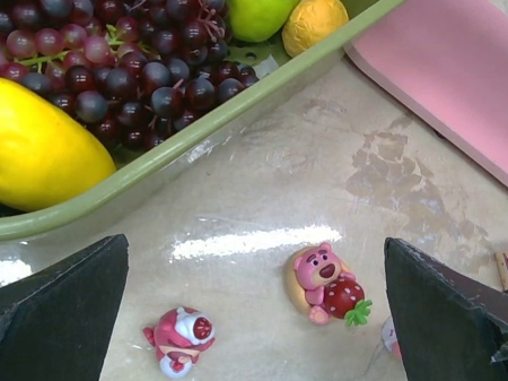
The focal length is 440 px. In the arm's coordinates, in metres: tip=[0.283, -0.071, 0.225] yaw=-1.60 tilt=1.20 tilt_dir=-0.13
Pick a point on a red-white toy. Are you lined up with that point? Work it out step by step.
Red-white toy: at (184, 332)
Going straight down, the gripper lands at: (194, 292)
Error right in the picture ≈ -0.009 m
Error up in the picture ≈ -0.029 m
Picture right, in the arm's axes = (cos(yaw), sin(yaw)) = (cos(-1.60), sin(-1.60)) = (-0.029, -1.000)
Picture up, in the arm's axes = (-sin(yaw), cos(yaw)) = (1.000, -0.029)
Move = error right × picture right + error up × picture up = -0.009 × (-0.029, -1.000) + (-0.029) × (1.000, -0.029) = (-0.029, 0.010) m
Goal = tip + move = (0.283, -0.071) + (-0.029, 0.010) = (0.254, -0.061) m
Distance to move = √((-0.029)² + 0.010²) = 0.031 m
Lined up (within 0.02 m)? 0.031 ≥ 0.02, so no
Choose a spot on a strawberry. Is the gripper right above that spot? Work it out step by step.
Strawberry: at (344, 303)
Going straight down, the gripper lands at: (194, 292)
Error right in the picture ≈ 0.104 m
Error up in the picture ≈ -0.009 m
Picture right, in the arm's axes = (cos(yaw), sin(yaw)) = (cos(-1.60), sin(-1.60)) = (-0.029, -1.000)
Picture up, in the arm's axes = (-sin(yaw), cos(yaw)) = (1.000, -0.029)
Move = error right × picture right + error up × picture up = 0.104 × (-0.029, -1.000) + (-0.009) × (1.000, -0.029) = (-0.012, -0.104) m
Goal = tip + move = (0.283, -0.071) + (-0.012, -0.104) = (0.271, -0.175) m
Distance to move = √((-0.012)² + (-0.104)²) = 0.105 m
Lined up (within 0.02 m)? 0.105 ≥ 0.02, so no
